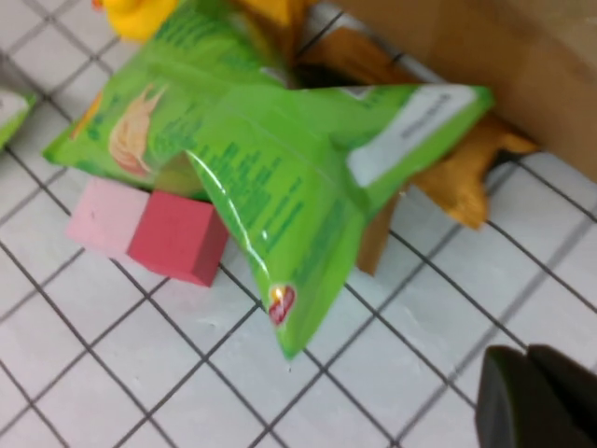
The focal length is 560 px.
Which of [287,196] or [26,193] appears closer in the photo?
[287,196]

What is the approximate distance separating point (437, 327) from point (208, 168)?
6.15 inches

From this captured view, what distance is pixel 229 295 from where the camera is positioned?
0.31 metres

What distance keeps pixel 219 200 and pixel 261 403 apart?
4.85 inches

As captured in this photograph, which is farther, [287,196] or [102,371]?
[102,371]

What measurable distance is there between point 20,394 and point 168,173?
149 mm

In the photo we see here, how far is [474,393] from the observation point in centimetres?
29.3

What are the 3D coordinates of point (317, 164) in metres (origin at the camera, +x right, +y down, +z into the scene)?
(0.008, -0.028, 0.221)

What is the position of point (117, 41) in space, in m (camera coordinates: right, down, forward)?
(-0.116, -0.127, 0.371)

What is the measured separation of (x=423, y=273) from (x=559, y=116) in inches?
4.22

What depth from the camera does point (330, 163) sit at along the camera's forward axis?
0.22 meters

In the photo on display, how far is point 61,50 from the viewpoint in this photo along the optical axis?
368 mm

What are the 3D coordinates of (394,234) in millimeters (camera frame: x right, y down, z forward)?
(56, -1, 322)

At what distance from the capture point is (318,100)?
8.91 inches

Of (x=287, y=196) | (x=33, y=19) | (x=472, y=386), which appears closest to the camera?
(x=287, y=196)

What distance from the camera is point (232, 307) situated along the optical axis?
0.31 meters

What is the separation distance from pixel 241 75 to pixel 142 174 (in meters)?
0.07

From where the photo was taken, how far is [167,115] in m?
0.25

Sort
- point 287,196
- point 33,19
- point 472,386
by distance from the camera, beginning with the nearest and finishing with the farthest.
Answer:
point 287,196
point 472,386
point 33,19

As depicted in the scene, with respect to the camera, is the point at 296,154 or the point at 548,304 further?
the point at 548,304

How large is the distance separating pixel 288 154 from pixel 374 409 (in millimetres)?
147

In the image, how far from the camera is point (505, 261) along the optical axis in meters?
0.32

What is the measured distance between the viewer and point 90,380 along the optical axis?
30.2 cm
